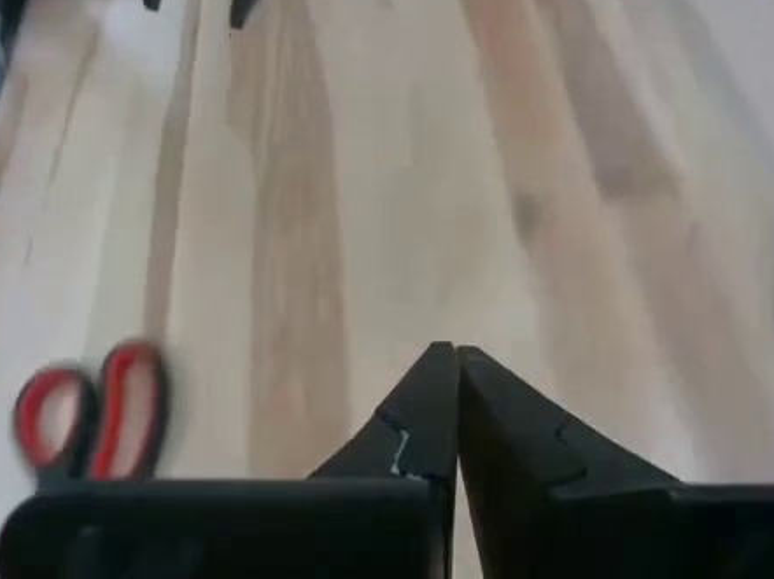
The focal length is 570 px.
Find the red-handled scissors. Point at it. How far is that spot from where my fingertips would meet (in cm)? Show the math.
Where the fingertips would meet: pixel (455, 363), depth ≈ 10.9 cm
Red-handled scissors: pixel (74, 459), depth ≈ 24.5 cm
Forward = object depth − fingertip depth = 24.5 − 10.9 = 13.6 cm
Right of the fingertips ≈ -15.2 cm
Down from the fingertips ≈ 6.5 cm
Straight-line distance = √(forward² + right² + down²) = √(13.6² + (-15.2)² + 6.5²) = 21.4 cm
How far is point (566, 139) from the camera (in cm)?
29.7
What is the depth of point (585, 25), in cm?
33.3
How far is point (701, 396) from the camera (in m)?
0.23
